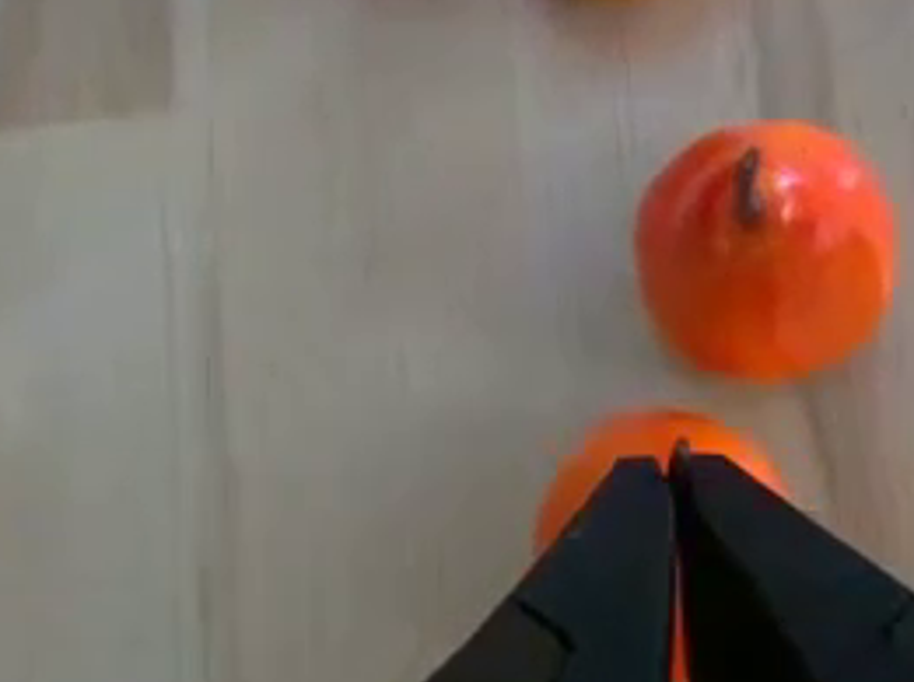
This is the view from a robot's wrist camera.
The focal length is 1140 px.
Determine whether the orange fruit located at (761, 218) is wider than 1.4 cm.
Yep.

